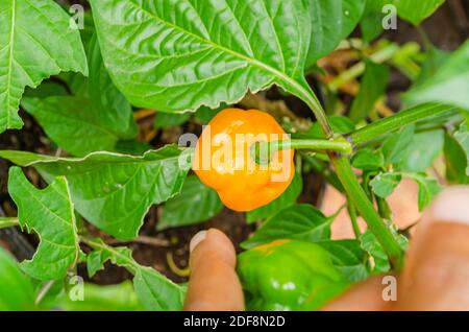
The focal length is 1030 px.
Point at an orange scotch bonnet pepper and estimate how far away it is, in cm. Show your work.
Location: (239, 161)
Edge pixels: (217, 114), (267, 203)
Span in the image = √((267 − 217)² + (203 − 114)²) = 102 px
Physical span ≈ 4.0 cm
Depth = focal length × physical span ÷ span in the image = 1030 × 4.0 ÷ 102 = 40.4 cm
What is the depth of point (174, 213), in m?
0.58
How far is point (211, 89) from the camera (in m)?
0.41
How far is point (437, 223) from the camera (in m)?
0.31
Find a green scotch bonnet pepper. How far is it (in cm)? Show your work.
Location: (289, 277)
Edge pixels: (238, 273), (349, 283)
Span in the image = √((349 − 238)² + (283 − 273)²) = 111 px
Physical span ≈ 4.3 cm
Depth = focal length × physical span ÷ span in the image = 1030 × 4.3 ÷ 111 = 39.9 cm
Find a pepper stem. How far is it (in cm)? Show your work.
Location: (306, 144)
Edge pixels: (251, 150), (349, 143)
Span in the image = √((349 − 251)² + (150 − 143)²) = 98 px
Physical span ≈ 3.8 cm
Depth = focal length × physical span ÷ span in the image = 1030 × 3.8 ÷ 98 = 39.9 cm
